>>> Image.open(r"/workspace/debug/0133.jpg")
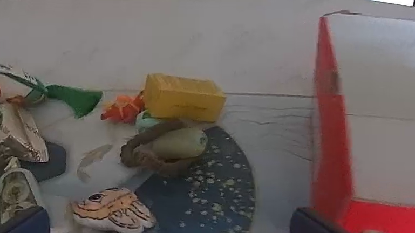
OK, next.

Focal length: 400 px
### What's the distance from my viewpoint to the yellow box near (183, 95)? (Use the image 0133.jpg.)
365 mm

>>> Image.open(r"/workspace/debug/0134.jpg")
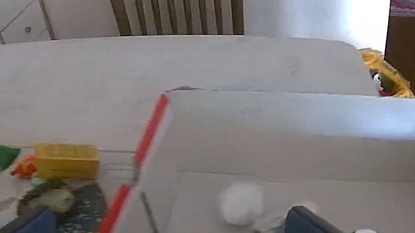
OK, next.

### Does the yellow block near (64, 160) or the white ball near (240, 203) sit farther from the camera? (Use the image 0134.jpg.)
the yellow block

